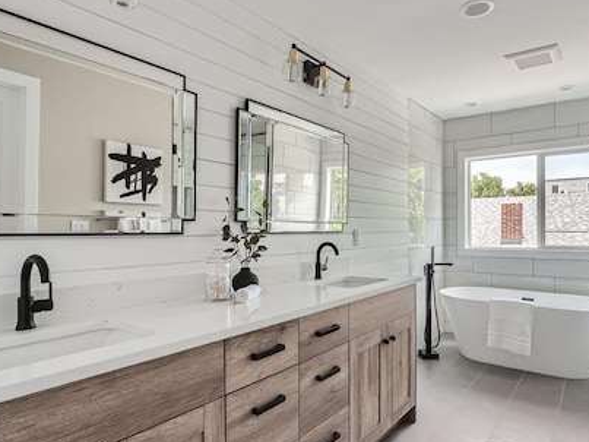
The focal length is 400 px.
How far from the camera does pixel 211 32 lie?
2091 millimetres

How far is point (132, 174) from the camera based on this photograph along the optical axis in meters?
1.75

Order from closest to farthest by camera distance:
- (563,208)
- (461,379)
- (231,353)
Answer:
(231,353) < (461,379) < (563,208)

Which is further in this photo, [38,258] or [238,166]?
[238,166]

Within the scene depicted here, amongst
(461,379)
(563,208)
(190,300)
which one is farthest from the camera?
(563,208)

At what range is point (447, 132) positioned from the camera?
456cm

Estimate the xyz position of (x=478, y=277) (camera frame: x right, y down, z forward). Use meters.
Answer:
(2.08, 0.63, 4.29)

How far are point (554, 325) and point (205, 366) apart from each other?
115 inches

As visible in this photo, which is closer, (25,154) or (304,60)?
(25,154)

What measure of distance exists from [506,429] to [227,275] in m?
2.01

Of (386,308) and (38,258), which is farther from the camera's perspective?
(386,308)

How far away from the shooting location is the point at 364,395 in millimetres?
2066

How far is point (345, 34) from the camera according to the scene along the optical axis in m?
2.60

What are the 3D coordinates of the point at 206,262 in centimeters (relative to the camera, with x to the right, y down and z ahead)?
(-39, 19, 188)

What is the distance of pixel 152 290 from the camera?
1795 mm

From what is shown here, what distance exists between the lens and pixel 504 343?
3.16 meters

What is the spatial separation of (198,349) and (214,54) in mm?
1501

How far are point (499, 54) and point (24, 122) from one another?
2.87 metres

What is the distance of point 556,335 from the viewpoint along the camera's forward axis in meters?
3.00

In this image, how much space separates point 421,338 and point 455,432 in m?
1.65

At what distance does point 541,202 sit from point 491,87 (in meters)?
1.41

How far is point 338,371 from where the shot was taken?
6.13 feet

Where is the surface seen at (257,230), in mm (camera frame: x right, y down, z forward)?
(-196, 54, 2304)
